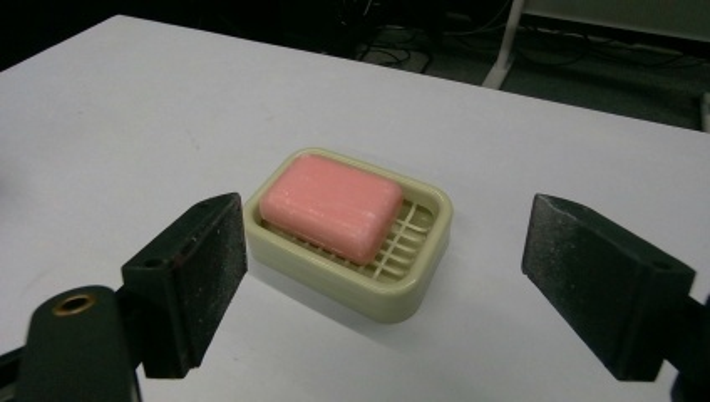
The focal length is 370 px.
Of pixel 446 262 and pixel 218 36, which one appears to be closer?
pixel 446 262

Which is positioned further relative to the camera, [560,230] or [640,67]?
[640,67]

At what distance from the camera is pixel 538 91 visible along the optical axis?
4.825ft

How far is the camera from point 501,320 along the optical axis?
0.684ft

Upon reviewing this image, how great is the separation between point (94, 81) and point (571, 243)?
503mm

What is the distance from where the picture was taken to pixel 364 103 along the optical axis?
1.159 feet

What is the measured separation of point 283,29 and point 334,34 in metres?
0.266

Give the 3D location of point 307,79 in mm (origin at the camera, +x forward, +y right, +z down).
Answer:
(387, -50, -129)

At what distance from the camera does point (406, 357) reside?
0.653ft

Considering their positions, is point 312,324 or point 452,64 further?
point 452,64

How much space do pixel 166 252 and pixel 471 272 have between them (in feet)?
0.647

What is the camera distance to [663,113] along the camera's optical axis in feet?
4.413

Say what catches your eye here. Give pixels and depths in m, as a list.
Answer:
- cream soap dish [419,277]: 0.196 m

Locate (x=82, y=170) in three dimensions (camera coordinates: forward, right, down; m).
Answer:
(0.318, -0.239, -0.027)

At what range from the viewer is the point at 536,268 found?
0.314 feet

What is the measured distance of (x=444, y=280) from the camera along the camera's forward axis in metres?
0.227

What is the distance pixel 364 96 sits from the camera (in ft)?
1.181

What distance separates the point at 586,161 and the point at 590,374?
0.166 m
